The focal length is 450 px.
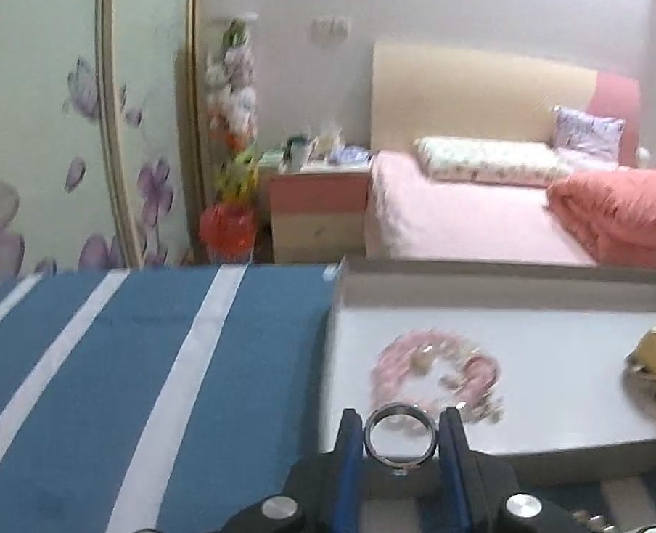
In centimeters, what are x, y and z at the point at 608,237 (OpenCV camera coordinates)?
(77.8, -10.1, 107.5)

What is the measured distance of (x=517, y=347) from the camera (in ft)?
0.99

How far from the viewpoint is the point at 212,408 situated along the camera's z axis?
0.26m

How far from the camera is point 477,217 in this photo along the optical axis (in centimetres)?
140.2

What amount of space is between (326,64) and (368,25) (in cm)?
27.7

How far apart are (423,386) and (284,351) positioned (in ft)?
0.34

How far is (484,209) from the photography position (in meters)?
1.46

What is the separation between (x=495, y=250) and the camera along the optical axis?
118.2 centimetres

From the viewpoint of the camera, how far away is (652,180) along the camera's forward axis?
1107 millimetres

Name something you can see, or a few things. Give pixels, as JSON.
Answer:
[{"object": "silver ring", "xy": [401, 441]}]

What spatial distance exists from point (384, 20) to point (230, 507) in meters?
2.18

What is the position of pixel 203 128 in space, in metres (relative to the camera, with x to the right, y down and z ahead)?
(-0.628, -0.684, 2.082)

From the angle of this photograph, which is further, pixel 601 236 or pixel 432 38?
pixel 432 38

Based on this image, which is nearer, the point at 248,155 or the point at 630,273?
the point at 630,273

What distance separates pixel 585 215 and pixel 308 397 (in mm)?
1272

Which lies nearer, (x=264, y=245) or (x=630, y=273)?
(x=630, y=273)

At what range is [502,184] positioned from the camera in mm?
1729

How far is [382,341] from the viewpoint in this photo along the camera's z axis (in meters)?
0.32
